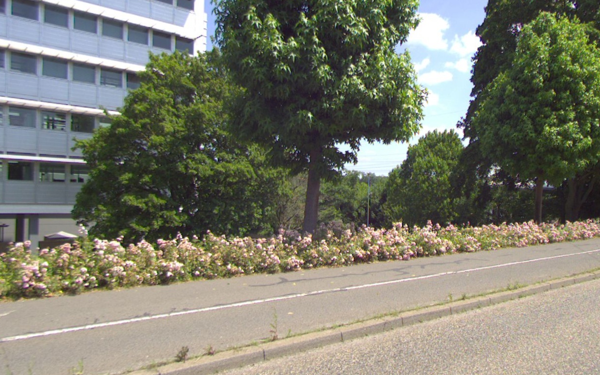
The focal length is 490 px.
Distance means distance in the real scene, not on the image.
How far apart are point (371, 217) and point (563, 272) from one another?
5526 cm

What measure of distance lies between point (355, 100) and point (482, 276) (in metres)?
4.03

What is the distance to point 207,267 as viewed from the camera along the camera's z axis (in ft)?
26.7

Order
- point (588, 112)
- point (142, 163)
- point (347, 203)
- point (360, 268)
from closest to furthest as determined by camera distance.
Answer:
point (360, 268), point (588, 112), point (142, 163), point (347, 203)

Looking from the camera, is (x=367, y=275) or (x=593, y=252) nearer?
(x=367, y=275)

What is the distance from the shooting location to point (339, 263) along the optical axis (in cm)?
970

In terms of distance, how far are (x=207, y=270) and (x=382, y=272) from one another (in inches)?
123

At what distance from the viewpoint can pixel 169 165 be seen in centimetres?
2295

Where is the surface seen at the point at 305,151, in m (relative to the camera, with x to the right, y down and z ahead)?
(0.16, -0.85, 12.25)

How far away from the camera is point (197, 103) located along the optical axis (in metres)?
21.2

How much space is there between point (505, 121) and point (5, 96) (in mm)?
29131

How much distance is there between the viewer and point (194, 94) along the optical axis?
2541 centimetres

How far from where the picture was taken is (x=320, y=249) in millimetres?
9520

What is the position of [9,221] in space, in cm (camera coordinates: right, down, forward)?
(-2744, 311, 4787)

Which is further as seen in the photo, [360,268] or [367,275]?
[360,268]

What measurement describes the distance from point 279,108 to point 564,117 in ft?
38.3

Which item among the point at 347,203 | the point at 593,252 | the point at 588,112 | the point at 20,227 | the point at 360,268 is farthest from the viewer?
the point at 347,203

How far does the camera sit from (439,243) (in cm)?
1173

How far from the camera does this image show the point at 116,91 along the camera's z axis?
3646 cm

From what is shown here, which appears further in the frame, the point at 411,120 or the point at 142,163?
the point at 142,163

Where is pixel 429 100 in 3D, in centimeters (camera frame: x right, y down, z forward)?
(292, -190, 1091)

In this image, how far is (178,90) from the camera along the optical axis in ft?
80.9

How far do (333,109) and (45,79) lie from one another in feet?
99.5
